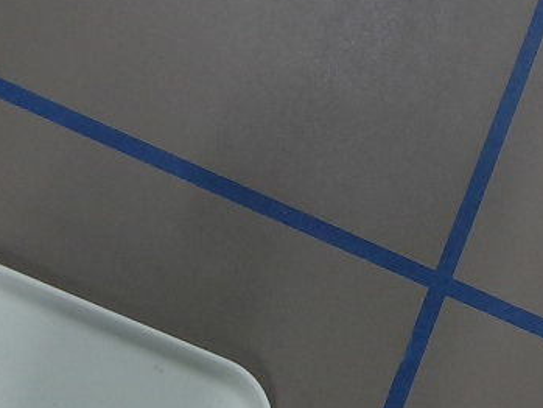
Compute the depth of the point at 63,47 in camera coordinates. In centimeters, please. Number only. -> 39.0
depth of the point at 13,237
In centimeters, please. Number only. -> 37.4
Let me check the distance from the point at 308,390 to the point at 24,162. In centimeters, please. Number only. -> 18.8
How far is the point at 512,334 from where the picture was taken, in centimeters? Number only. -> 38.2
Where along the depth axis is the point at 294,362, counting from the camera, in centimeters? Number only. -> 37.3
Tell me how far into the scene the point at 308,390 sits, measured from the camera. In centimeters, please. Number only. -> 37.2
